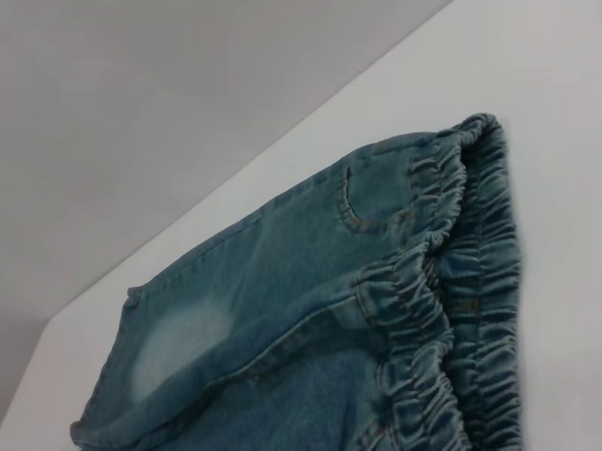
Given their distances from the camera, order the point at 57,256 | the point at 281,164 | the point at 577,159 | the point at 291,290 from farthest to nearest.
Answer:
1. the point at 57,256
2. the point at 281,164
3. the point at 291,290
4. the point at 577,159

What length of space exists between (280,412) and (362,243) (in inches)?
4.60

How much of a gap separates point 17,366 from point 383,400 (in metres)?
1.053

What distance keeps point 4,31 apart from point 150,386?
0.344 m

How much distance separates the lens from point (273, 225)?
1.593 ft

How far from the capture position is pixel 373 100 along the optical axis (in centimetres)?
48.2

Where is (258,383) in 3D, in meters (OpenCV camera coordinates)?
(-0.033, 0.106, 0.385)

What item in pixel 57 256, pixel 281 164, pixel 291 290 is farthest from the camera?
pixel 57 256

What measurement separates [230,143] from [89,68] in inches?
6.08

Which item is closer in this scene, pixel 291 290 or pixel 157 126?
pixel 291 290

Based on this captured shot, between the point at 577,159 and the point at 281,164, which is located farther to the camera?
the point at 281,164

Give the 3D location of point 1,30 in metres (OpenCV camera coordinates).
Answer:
(-0.270, -0.174, 0.507)

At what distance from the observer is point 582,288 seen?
9.69 inches

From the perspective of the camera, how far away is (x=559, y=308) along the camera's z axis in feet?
0.820

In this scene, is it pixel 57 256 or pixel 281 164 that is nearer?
pixel 281 164

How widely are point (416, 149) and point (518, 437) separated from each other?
0.183 metres

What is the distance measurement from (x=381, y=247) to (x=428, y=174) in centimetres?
5.4

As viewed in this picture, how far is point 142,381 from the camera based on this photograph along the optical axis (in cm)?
54.9

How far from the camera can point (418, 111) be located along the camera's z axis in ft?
1.375

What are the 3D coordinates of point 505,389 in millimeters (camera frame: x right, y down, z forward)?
(84, 69, 245)

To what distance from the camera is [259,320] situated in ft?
1.207

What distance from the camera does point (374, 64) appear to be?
0.514 meters

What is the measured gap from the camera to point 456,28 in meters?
0.434
